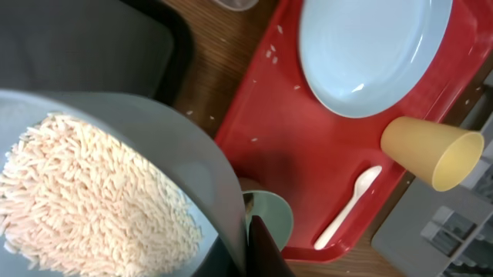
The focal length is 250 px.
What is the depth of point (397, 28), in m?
0.271
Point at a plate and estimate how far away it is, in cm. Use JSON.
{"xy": [370, 41], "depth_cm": 26.6}
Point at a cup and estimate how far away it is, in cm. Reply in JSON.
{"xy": [437, 149], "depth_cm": 26.4}
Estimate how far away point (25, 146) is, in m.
0.099
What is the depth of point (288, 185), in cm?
31.2
